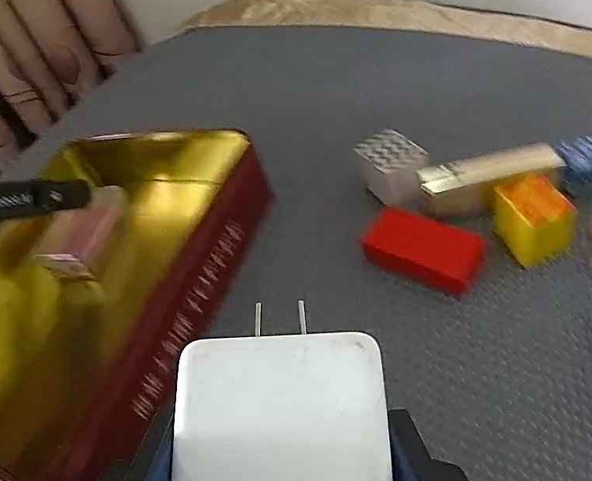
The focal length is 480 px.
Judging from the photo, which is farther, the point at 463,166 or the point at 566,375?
the point at 463,166

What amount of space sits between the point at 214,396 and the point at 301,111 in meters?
0.322

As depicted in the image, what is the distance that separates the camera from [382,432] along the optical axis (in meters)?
0.091

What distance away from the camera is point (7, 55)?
2.388 ft

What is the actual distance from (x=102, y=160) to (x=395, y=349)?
0.906ft

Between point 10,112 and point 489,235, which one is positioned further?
point 10,112

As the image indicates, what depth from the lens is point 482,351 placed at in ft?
0.669

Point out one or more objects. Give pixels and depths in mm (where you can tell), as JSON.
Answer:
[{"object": "white square plug adapter", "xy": [283, 439], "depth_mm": 90}, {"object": "grey mesh-covered worktop", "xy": [443, 95]}]

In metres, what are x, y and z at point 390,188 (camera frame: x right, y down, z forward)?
(0.053, -0.030, 0.272)

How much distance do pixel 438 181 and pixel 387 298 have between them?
0.068 m

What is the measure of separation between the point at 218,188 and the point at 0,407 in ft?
0.667

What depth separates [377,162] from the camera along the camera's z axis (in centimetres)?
27.4

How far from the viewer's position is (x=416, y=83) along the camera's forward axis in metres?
0.371

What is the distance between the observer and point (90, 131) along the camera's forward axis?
0.502 metres

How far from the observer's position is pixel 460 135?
0.310 m

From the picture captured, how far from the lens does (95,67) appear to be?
0.852 m

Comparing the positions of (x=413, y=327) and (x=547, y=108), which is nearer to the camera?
(x=413, y=327)

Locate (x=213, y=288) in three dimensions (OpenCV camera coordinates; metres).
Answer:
(-0.045, 0.026, 0.266)
